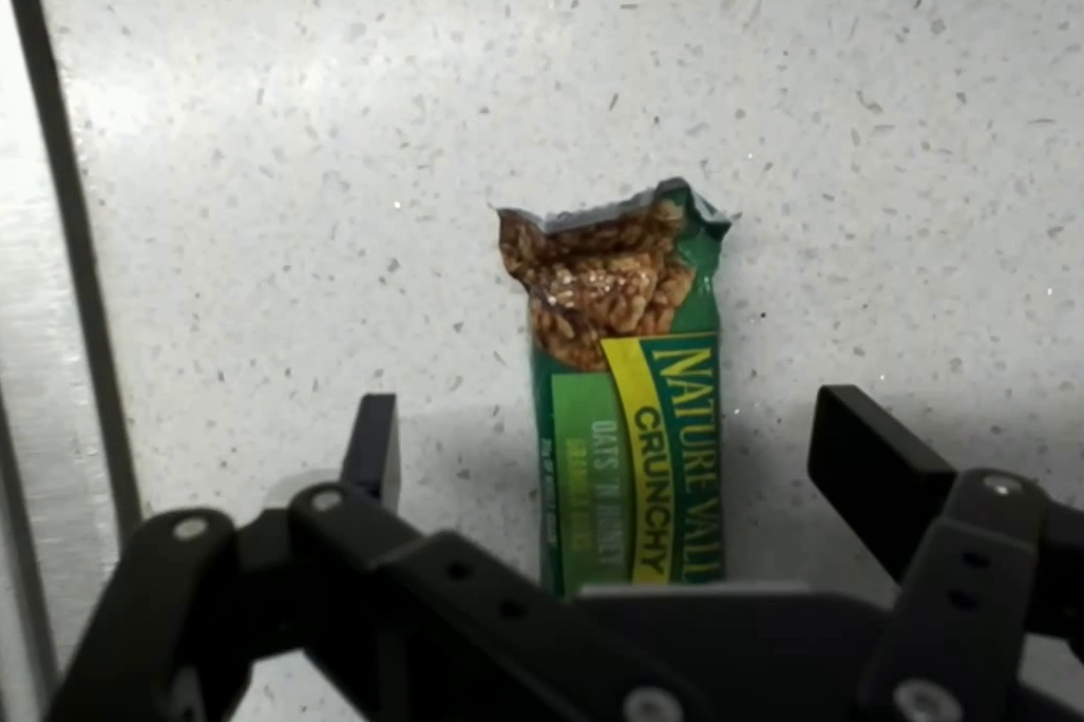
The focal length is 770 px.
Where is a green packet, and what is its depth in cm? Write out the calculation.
Position in the image: (610, 264)
Opposite edges: (534, 400), (718, 377)
Apparent size = √((718 - 534)² + (400 - 377)²) = 185 px
Real size ≈ 3.9 cm
Depth = focal length × real size / apparent size = 770 × 3.9 / 185 = 16.2 cm
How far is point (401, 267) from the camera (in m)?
0.19
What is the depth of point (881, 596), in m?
0.19
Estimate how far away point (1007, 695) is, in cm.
7.2
